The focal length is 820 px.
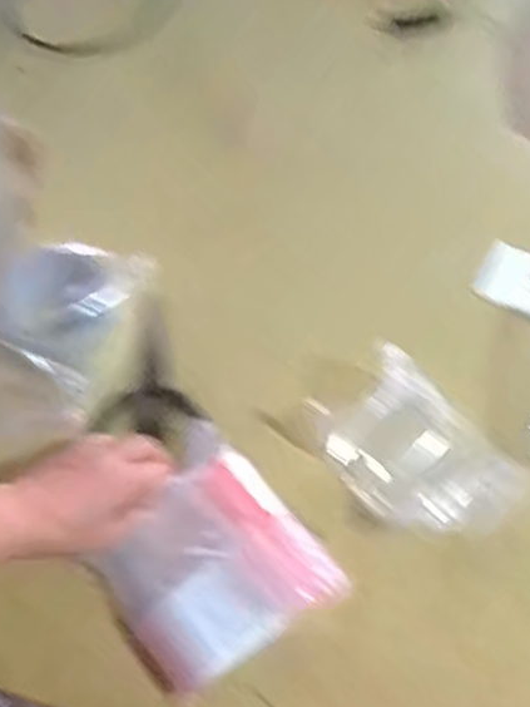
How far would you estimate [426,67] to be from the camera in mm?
917

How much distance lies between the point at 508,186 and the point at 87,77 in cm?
43.2

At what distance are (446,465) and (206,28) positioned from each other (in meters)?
0.511

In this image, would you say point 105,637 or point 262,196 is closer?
point 105,637

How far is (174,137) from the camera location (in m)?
0.859

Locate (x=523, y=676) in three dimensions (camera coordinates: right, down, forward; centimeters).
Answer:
(19.8, 24.7, 60.9)

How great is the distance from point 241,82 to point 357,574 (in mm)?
529

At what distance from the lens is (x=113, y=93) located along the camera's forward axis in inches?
33.12

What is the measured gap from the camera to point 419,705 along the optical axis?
598 millimetres

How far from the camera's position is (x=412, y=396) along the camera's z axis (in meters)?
0.676

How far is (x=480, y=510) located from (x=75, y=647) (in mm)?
337

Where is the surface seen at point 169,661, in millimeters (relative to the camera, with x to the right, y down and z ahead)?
(-68, 220, 558)

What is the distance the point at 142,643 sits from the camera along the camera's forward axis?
0.576 m

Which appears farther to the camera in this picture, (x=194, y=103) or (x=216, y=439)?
(x=194, y=103)

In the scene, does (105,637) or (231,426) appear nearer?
(105,637)

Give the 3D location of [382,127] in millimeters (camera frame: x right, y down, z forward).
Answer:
(118, -225, 910)

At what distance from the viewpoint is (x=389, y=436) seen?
66.9 centimetres

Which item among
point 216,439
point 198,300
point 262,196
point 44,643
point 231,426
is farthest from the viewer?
point 262,196

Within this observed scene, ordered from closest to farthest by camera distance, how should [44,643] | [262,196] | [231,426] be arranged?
[44,643] → [231,426] → [262,196]

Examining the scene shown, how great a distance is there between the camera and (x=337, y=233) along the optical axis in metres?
0.883

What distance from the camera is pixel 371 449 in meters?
0.666

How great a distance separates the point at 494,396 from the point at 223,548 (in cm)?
27.4

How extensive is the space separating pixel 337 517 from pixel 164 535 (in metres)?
0.142
